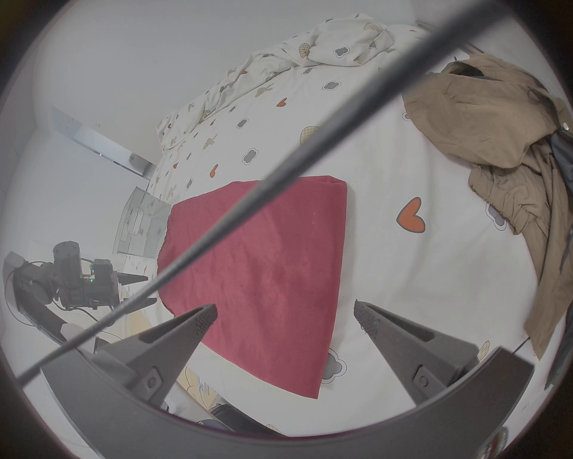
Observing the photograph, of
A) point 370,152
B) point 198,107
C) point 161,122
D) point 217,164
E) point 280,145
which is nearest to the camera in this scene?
point 370,152

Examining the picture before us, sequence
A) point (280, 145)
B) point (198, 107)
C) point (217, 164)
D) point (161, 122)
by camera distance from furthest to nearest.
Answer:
point (161, 122), point (198, 107), point (217, 164), point (280, 145)

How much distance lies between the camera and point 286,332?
145mm

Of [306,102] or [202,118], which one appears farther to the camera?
[202,118]

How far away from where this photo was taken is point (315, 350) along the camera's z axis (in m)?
0.131

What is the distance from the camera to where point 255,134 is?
1.158ft

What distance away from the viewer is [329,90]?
0.906ft

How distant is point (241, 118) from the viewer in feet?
1.423

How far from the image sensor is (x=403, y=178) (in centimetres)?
16.3

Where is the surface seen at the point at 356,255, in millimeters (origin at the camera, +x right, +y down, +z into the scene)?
(83, 29, 169)

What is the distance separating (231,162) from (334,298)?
1.235 ft

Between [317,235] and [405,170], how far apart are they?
0.488ft

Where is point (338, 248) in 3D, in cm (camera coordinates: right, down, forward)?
(5.5, 1.8, 15.4)

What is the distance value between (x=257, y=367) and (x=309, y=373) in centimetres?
6.0

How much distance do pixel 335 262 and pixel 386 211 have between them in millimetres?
91

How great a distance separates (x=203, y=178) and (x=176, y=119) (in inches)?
37.08

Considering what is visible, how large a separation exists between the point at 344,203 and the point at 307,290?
107 millimetres

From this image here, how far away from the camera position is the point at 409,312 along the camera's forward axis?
124 mm

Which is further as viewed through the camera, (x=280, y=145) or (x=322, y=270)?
(x=280, y=145)

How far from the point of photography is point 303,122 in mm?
281

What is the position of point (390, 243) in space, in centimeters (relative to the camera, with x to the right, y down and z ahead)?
(11.9, 1.4, 15.4)

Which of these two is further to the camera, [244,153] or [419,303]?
[244,153]

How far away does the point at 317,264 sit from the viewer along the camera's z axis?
0.521 ft
